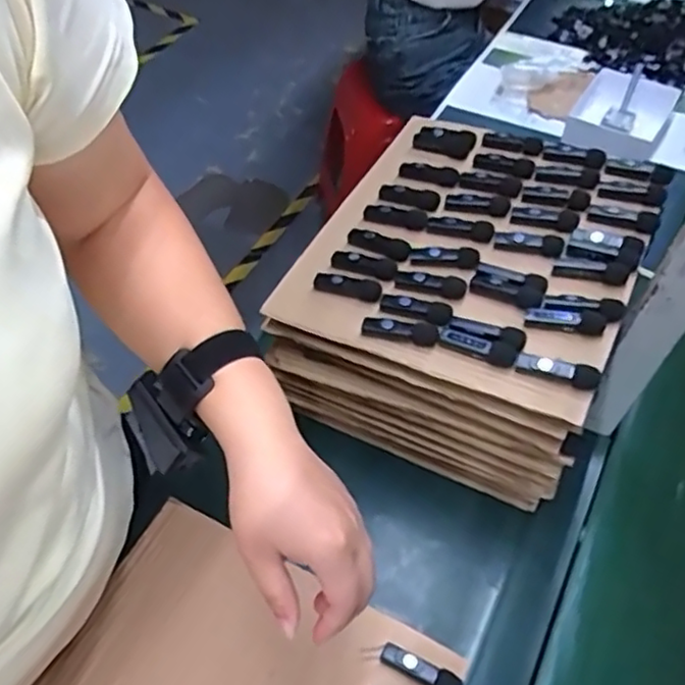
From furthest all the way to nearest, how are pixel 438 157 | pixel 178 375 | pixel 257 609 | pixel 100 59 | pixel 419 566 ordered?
pixel 438 157, pixel 419 566, pixel 257 609, pixel 178 375, pixel 100 59

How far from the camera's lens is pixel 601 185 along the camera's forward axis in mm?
671

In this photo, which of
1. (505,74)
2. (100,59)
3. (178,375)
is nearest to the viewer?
(100,59)

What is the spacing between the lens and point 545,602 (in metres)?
0.61

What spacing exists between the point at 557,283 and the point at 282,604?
370 mm

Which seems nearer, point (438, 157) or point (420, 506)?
point (420, 506)

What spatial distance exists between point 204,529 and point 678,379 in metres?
0.56

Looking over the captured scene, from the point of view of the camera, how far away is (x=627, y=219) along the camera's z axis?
2.089 ft

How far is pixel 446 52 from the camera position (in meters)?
1.38

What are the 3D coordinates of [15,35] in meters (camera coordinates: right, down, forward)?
(-0.128, -0.121, 0.260)

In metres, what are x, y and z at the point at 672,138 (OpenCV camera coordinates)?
(0.527, -0.326, 1.057)

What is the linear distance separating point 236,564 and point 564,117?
81.9 centimetres

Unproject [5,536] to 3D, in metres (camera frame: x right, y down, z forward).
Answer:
(-0.165, 0.095, 0.324)

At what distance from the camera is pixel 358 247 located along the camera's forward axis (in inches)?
25.44

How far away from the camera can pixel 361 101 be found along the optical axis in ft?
5.13

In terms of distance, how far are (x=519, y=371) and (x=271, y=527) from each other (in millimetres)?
258

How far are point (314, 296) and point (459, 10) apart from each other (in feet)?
3.25

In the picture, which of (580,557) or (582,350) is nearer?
(582,350)

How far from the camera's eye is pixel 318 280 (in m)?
0.63

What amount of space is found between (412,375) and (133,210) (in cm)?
27.2

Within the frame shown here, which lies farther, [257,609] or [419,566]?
[419,566]

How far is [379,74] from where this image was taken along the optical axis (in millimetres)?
1461

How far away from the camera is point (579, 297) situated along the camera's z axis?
0.57m
